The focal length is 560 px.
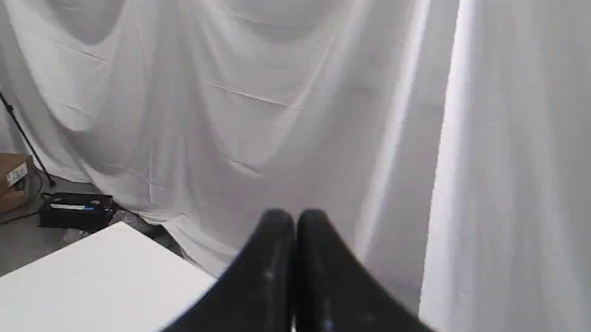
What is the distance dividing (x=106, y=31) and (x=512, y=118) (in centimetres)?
168.4

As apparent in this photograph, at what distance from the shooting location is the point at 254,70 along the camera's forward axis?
1.771m

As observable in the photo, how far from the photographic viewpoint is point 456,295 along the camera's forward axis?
1.517 metres

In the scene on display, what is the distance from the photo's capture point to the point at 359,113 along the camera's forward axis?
5.042ft

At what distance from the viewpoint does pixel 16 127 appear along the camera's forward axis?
2.962 metres

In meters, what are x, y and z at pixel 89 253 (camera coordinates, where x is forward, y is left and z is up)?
(1.052, 0.376, -0.158)

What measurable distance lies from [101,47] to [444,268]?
5.459 feet

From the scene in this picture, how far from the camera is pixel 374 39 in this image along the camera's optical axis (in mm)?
1426

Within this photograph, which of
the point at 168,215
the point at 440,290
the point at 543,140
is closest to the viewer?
the point at 543,140

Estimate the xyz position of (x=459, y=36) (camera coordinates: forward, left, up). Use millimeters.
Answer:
(1262, -373, 295)

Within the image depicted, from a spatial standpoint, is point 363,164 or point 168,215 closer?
point 363,164

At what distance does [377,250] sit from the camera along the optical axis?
5.351 ft

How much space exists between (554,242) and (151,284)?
889 millimetres

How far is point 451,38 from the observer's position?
50.43 inches

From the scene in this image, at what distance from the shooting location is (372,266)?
1671 millimetres

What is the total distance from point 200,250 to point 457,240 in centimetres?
109.7

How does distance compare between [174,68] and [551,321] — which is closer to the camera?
[551,321]

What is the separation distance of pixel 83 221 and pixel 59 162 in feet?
1.545

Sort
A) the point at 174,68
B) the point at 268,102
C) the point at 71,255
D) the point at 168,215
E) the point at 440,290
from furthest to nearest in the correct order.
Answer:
the point at 168,215 > the point at 174,68 > the point at 268,102 > the point at 440,290 > the point at 71,255

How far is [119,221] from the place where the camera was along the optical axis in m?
2.571

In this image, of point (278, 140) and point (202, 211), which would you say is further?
point (202, 211)

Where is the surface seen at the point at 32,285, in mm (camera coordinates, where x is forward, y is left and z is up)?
(970, 439, -199)

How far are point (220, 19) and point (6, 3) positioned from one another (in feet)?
4.651
